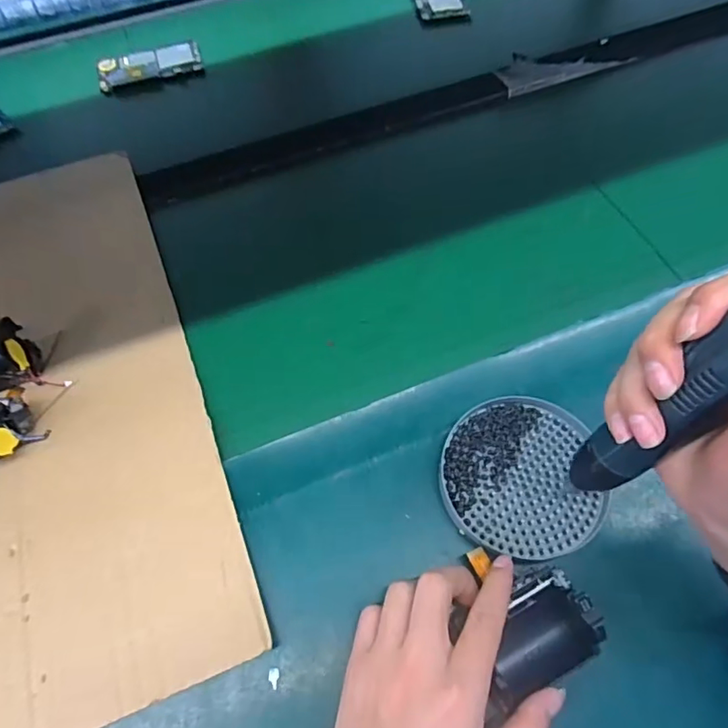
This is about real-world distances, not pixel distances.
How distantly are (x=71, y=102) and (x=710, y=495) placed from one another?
73.0cm

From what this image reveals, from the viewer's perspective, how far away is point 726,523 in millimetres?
240

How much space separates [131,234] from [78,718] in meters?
0.40

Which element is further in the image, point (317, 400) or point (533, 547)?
point (317, 400)

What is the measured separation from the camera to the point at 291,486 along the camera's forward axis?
1.228 ft

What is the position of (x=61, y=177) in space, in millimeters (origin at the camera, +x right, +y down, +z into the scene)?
(-307, -186, 525)

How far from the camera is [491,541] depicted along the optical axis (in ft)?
1.12

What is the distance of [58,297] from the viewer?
463mm

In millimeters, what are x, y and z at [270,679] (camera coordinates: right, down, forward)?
(-60, 202, 314)

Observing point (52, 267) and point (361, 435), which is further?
point (52, 267)

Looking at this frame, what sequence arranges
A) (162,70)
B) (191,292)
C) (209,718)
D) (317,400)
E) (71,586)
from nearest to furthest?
1. (209,718)
2. (71,586)
3. (317,400)
4. (191,292)
5. (162,70)

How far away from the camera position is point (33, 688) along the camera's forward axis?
0.991ft

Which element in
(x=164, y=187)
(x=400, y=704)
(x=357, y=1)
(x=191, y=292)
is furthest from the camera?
(x=357, y=1)

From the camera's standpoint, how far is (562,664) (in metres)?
0.30

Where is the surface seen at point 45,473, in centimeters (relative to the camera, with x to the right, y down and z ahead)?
(-24.3, 8.5, 38.2)

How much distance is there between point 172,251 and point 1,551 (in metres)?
0.30

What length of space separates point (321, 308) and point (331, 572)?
22.8 centimetres

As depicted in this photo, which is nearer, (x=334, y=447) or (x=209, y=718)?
(x=209, y=718)

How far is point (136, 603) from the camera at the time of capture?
32.8 cm

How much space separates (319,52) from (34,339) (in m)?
0.49

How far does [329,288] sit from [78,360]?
0.23 m

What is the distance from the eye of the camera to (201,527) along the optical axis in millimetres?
351

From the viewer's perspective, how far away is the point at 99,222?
0.51m
